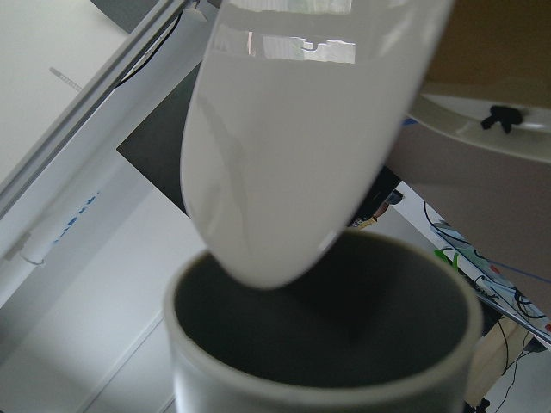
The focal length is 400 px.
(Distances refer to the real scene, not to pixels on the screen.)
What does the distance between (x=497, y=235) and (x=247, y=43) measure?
67.7cm

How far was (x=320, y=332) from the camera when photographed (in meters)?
0.147

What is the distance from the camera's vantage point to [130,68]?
67.5cm

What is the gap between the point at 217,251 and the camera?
4.67 inches

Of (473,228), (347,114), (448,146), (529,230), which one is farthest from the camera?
(473,228)

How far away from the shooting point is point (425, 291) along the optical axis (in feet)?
0.400

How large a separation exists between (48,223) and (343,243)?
2444 mm

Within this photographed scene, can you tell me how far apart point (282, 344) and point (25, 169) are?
667 mm

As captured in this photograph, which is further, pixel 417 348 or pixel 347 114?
pixel 417 348

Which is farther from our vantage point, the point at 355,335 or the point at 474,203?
the point at 474,203

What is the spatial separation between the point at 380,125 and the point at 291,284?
0.073 meters

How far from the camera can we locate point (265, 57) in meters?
0.120

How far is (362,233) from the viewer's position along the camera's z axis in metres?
0.132

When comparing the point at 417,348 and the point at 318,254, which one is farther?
the point at 417,348

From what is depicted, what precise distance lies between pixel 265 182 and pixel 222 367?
4.9 centimetres

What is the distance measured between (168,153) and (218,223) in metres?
0.843

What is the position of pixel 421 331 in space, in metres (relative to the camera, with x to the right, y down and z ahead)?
(0.045, 0.039, 0.123)

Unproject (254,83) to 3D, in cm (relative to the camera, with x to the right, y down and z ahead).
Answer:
(-0.7, -3.7, 12.2)

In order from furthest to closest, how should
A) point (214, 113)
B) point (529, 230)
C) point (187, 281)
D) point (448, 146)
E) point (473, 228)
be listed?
1. point (473, 228)
2. point (529, 230)
3. point (448, 146)
4. point (214, 113)
5. point (187, 281)

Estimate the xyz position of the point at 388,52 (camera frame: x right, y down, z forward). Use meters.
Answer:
(0.025, -0.034, 0.088)

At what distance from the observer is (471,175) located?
55.7 cm

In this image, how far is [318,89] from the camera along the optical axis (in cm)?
10.1

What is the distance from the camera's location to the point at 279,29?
0.119 m
